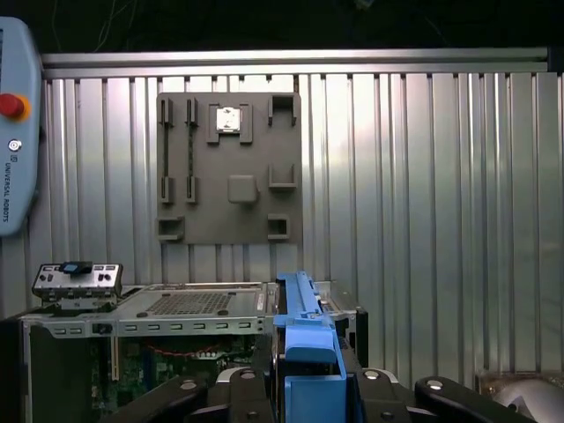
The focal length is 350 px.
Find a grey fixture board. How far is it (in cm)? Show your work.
Pixel: (230, 147)
Endpoints: (229, 93), (229, 242)
Span in pixels = 242 - 93 = 149 px
Real span: about 21.3 cm
Depth = focal length * real span / span in pixels = 350 * 21.3 / 149 = 50.0 cm
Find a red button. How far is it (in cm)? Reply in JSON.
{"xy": [14, 112], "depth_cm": 45.0}
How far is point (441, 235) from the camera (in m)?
0.515
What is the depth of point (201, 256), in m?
0.506
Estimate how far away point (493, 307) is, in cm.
51.9
